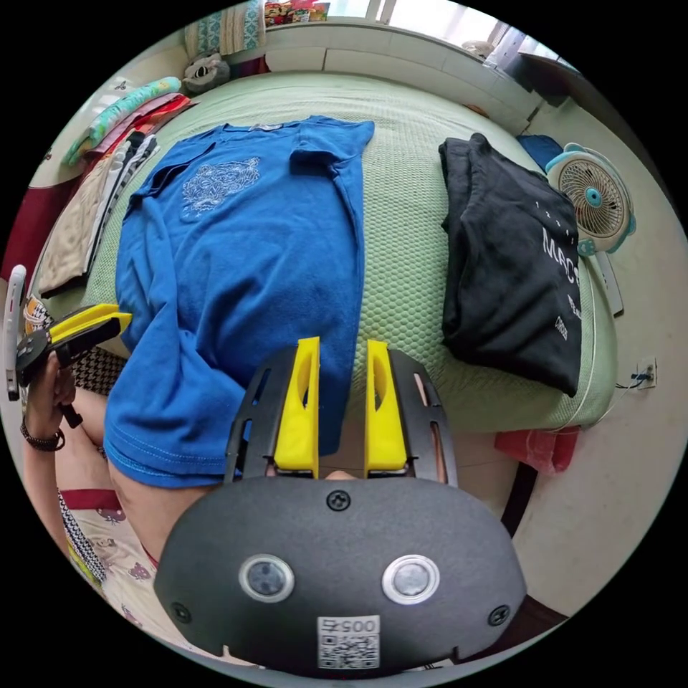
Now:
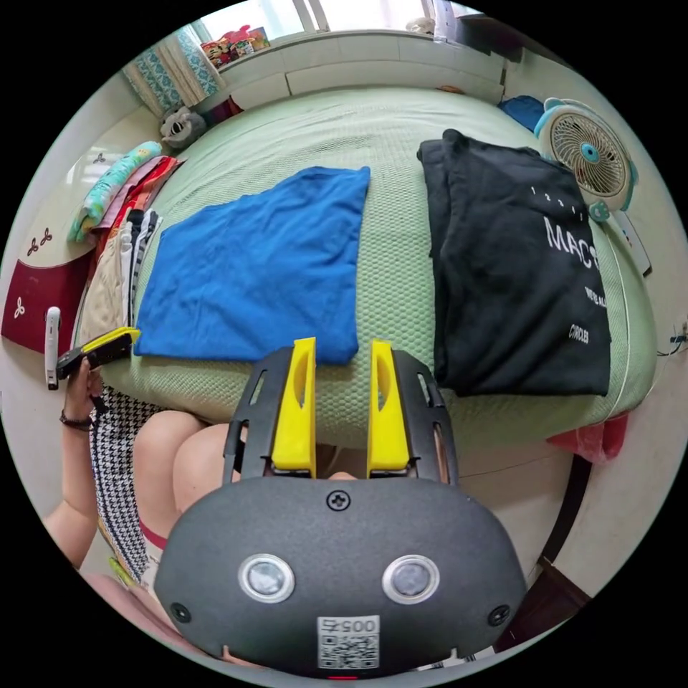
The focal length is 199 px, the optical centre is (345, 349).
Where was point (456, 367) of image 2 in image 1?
[469, 319]
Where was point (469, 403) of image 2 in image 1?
[459, 373]
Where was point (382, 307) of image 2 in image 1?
[387, 261]
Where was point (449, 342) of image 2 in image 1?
[462, 296]
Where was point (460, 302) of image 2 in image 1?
[474, 264]
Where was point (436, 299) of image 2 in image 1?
[451, 258]
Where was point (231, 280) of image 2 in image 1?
[223, 207]
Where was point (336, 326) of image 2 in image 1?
[336, 268]
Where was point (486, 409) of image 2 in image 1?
[473, 384]
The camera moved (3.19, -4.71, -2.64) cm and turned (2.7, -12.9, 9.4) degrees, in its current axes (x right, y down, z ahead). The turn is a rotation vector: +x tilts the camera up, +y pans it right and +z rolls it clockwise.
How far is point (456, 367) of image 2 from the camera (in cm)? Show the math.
In image 1: (469, 319)
Lens distortion: too large to triangulate
Depth ≈ 14.0 cm
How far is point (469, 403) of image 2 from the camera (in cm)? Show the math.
In image 1: (459, 373)
Lens distortion: too large to triangulate
Depth ≈ 18.8 cm
